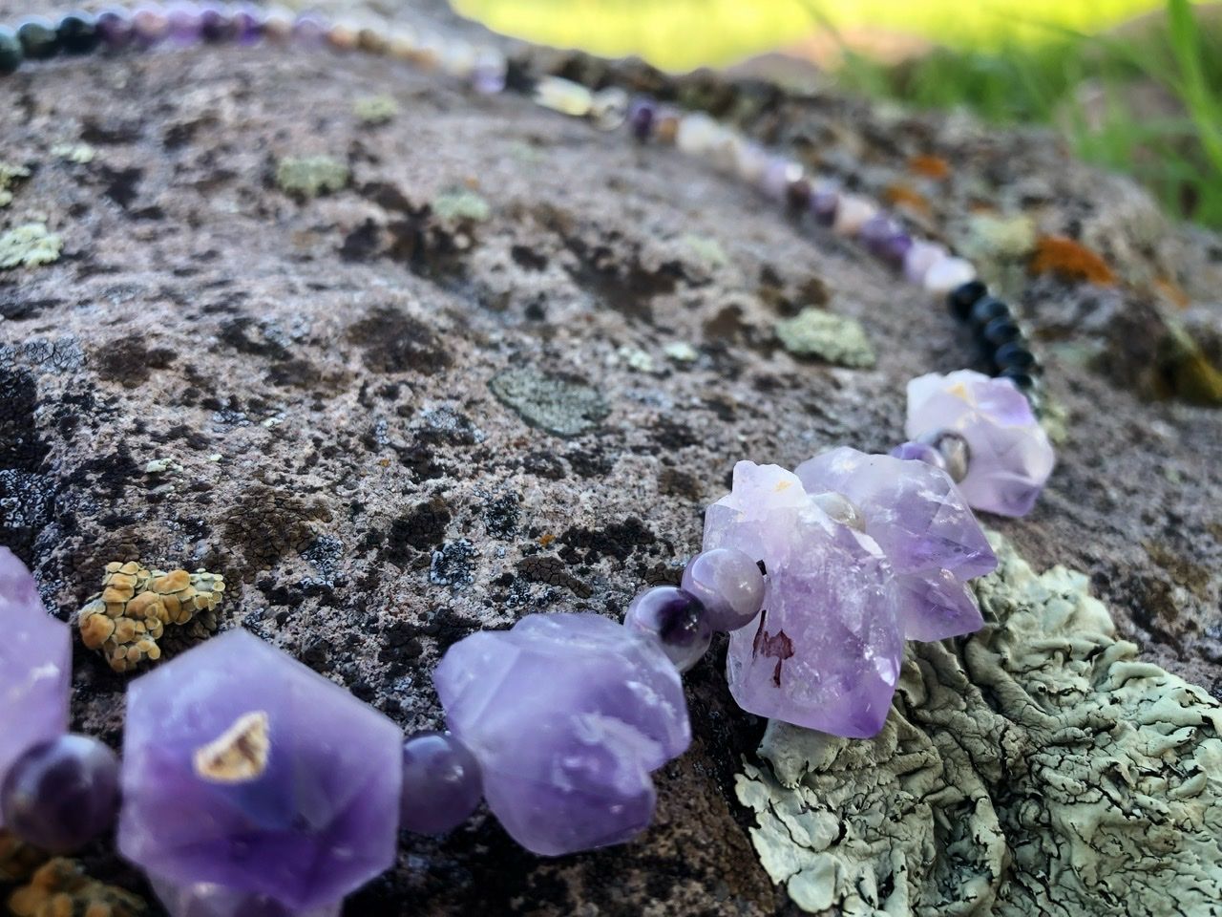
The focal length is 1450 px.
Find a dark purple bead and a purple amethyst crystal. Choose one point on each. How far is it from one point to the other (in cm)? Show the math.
Dark purple bead: at (437, 784), depth ≈ 11.9 cm
Purple amethyst crystal: at (810, 609), depth ≈ 13.4 cm
Difference in the image plane ≈ 3.5 cm
Depth difference = 13.4 − 11.9 = 1.5 cm
Distance = √(difference in the image plane² + depth difference²) = √(3.5² + 1.5²) = 3.8 cm
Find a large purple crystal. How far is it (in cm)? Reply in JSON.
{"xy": [565, 726], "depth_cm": 12.0}
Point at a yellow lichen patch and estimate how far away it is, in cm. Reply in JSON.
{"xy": [145, 610], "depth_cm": 12.8}
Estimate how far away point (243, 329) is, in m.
0.160
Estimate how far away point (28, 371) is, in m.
0.148
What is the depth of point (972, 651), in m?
0.145
